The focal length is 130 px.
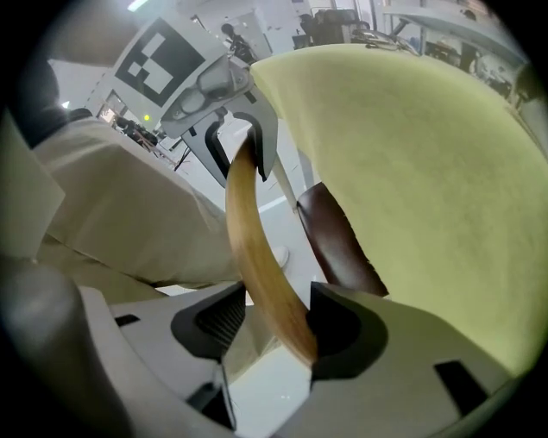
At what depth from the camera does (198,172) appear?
1.66 m

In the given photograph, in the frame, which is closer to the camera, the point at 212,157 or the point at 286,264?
the point at 212,157

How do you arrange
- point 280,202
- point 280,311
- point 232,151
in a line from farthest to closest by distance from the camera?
point 232,151, point 280,202, point 280,311

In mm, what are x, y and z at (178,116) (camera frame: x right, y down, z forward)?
(-91, -96, 88)

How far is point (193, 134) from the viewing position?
0.11m

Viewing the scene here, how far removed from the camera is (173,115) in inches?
3.36

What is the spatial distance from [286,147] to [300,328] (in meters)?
1.37

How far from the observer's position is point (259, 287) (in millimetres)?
90

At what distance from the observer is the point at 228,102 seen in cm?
9.4

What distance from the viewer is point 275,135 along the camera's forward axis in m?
0.13

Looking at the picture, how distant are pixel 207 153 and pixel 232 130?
90.61 inches

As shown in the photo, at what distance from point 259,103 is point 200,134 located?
2.64 inches

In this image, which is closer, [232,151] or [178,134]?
[178,134]

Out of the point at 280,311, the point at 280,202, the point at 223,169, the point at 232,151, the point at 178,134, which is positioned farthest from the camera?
the point at 232,151

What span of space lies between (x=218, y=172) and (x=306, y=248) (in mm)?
697

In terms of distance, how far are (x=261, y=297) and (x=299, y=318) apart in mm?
32

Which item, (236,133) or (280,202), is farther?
(236,133)

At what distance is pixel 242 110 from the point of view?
0.342 ft

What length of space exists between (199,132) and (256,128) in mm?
60

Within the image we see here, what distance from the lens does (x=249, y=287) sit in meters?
0.09

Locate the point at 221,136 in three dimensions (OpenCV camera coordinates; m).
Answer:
(-0.887, -1.383, 1.902)

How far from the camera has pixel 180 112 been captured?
0.281 feet

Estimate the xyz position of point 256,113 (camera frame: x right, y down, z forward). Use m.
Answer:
(-0.018, -0.106, 0.110)
